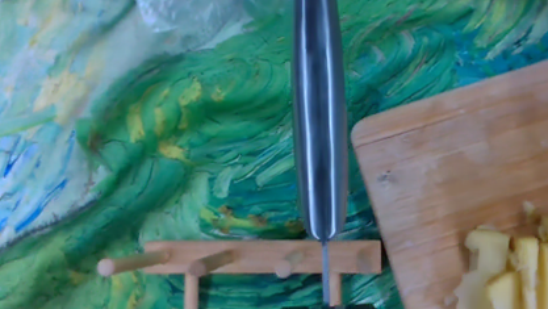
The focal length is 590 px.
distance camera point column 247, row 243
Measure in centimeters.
Point column 247, row 243 is at a depth of 38.9 cm.
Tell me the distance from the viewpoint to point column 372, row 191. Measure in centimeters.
From the lens, point column 372, row 191 is about 38.2 cm away.
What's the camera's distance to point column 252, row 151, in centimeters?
From the lens, point column 252, row 151 is about 40.1 cm away.
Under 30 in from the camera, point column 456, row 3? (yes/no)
yes
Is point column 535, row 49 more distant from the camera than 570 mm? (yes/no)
no
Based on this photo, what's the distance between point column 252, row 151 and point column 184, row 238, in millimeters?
Straight-line distance, point column 252, row 151 to point column 184, row 238: 75 mm.
